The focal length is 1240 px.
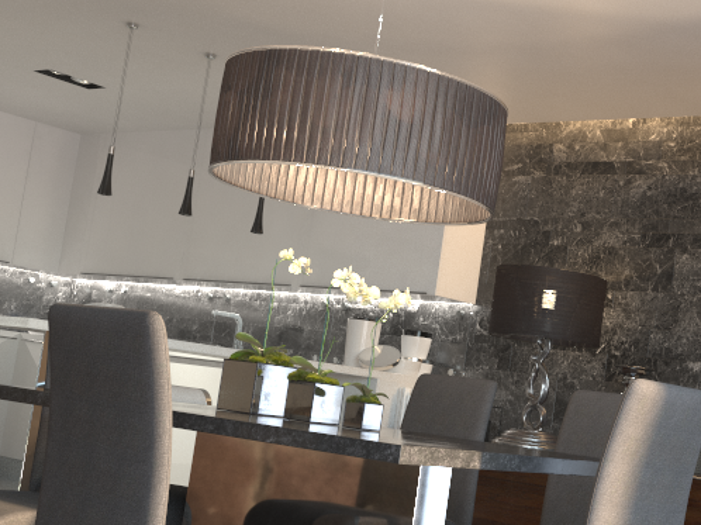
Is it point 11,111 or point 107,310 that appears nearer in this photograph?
point 107,310

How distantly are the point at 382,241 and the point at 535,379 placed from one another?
4.66 feet

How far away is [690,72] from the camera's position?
5496 mm

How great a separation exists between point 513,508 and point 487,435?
76cm

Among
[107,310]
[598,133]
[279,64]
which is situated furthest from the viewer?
[598,133]

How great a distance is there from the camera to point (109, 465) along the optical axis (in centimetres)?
262

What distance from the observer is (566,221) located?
22.7 ft

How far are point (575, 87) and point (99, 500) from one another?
4.06m

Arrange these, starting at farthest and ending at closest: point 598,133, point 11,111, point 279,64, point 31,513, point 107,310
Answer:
1. point 11,111
2. point 598,133
3. point 279,64
4. point 31,513
5. point 107,310

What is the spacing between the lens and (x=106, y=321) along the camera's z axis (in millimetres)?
2629

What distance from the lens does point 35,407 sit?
543cm

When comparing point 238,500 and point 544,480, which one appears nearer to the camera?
point 238,500

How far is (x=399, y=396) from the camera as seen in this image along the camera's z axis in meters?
6.85

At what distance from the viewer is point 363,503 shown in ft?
10.8

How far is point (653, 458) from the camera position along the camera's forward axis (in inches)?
107

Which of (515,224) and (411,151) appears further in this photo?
(515,224)

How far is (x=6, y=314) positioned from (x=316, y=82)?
6991mm

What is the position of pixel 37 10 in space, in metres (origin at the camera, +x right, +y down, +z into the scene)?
(-1.46, -1.21, 6.52)

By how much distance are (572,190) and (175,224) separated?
120 inches

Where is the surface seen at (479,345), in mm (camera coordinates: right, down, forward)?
(735, 480, 7213)

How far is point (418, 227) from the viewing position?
723 centimetres

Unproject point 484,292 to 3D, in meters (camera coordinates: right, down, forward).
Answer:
(0.77, 0.17, 7.25)

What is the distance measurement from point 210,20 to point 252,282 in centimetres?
240
